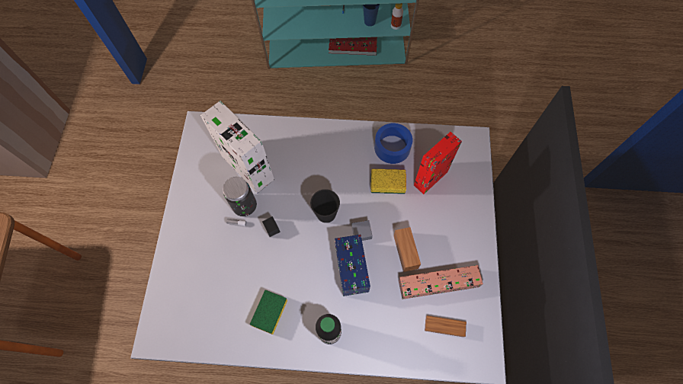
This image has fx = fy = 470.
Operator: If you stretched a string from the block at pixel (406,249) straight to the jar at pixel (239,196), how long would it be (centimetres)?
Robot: Approximately 42.6 centimeters.
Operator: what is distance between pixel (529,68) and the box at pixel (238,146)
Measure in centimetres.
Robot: Approximately 177.7 centimeters.
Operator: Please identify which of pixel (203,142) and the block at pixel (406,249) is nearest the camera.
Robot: The block at pixel (406,249).
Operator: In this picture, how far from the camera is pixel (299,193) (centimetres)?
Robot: Approximately 126.2 centimeters.
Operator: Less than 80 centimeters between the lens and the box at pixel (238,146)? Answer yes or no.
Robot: No.
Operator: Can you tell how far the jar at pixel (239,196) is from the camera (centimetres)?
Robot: Approximately 113.0 centimeters.
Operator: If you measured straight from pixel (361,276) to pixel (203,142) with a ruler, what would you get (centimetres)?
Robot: Approximately 59.7 centimeters.
